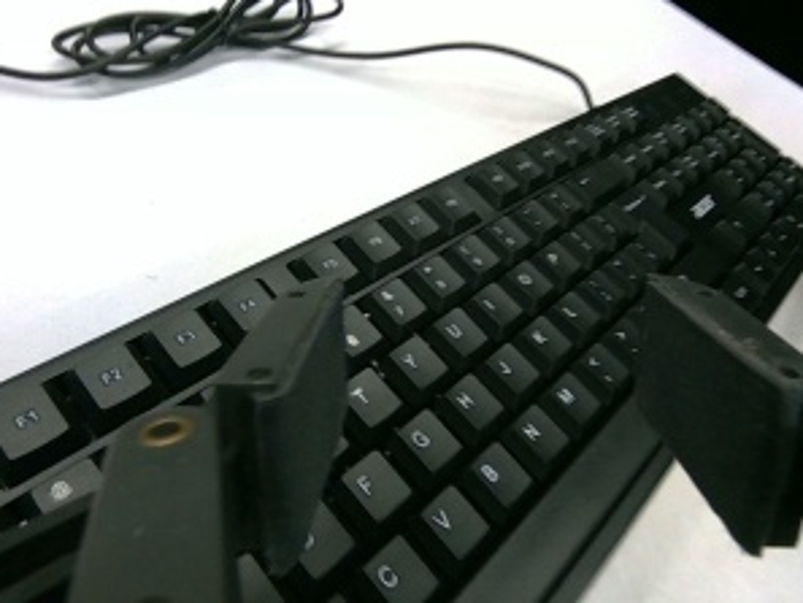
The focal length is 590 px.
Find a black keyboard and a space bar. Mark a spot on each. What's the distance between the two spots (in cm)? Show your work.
Black keyboard: at (504, 458), depth: about 16.0 cm
Space bar: at (571, 515), depth: about 15.9 cm
Difference in the image plane: about 2.4 cm
Depth difference = 16.0 - 15.9 = 0.1 cm
Straight-line distance = sqrt(difference in the image plane^2 + depth difference^2) = sqrt(2.4^2 + 0.1^2) = 2.4 cm
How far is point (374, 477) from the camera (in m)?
0.146
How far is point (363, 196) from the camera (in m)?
0.239
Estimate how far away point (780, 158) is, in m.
0.343
